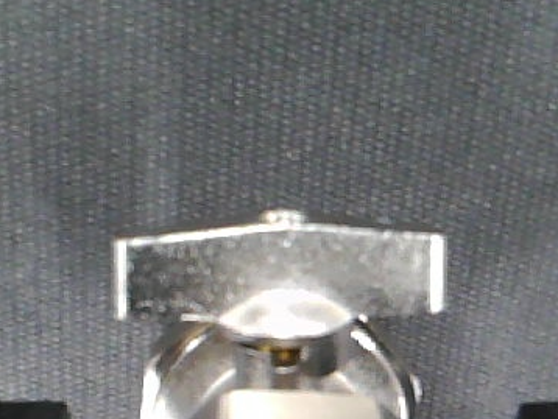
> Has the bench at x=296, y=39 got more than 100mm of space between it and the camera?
yes
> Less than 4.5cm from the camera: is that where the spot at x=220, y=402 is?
no
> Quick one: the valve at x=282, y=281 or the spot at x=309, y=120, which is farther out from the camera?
I think the spot at x=309, y=120.
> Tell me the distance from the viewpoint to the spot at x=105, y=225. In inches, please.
Estimated at 6.0in.
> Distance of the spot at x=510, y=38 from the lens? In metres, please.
That's 0.149m.
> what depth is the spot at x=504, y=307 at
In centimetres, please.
Close to 16.3cm.
